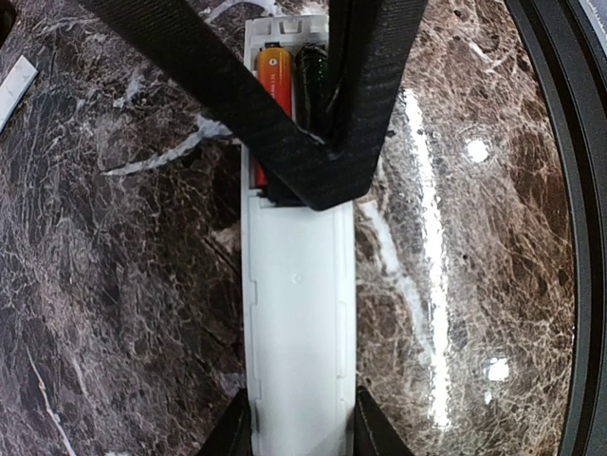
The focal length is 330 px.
Q: Alignment to the dark green battery, two components please: lateral and vertical. In cm, please. No need to be exact. Use signs: + is left and down.
A: [+0, -10]
Q: How far forward until the jaws are level with the dark green battery (cm)? No need to be exact.
A: 4
